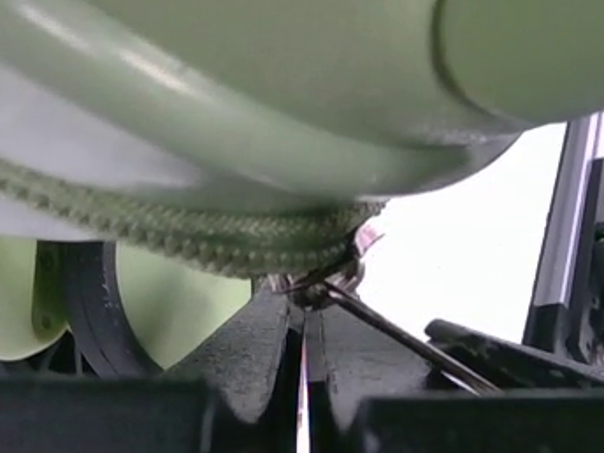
the spot at (594, 345)/the spot at (497, 297) farther from lens ... spot at (594, 345)
Euclidean the spot at (360, 327)–the spot at (594, 345) (centimeters) ... 41.7
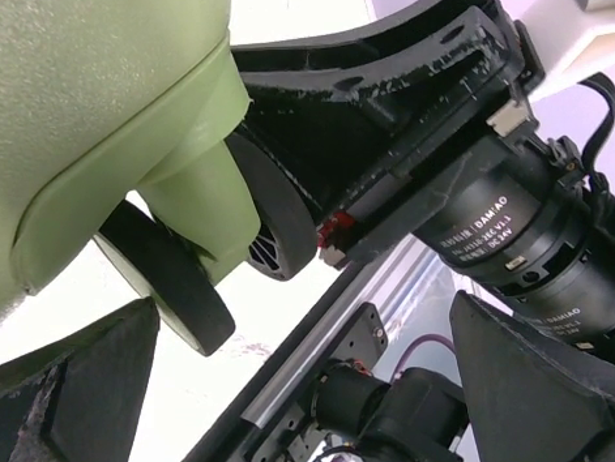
the spot at (37, 212)/the spot at (372, 452) farther from lens ... spot at (372, 452)
Euclidean the spot at (31, 312)–the spot at (509, 259) (centimeters) ... 25.6
